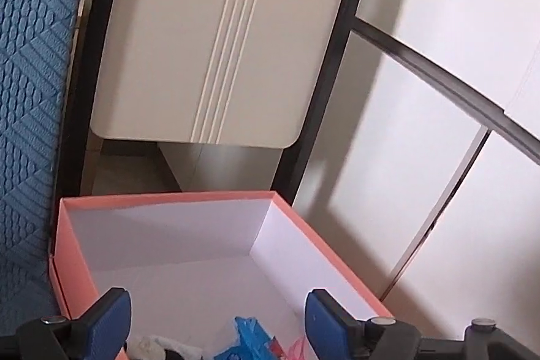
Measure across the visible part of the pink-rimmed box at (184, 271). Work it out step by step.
Physical size ~ 34.9 cm
Opposite edges: (50, 277), (346, 266)
Apparent size = sqrt((346 - 50)**2 + (277 - 266)**2) = 296 px
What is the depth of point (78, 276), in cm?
42.4
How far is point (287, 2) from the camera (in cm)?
51.5
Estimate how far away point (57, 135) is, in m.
0.461
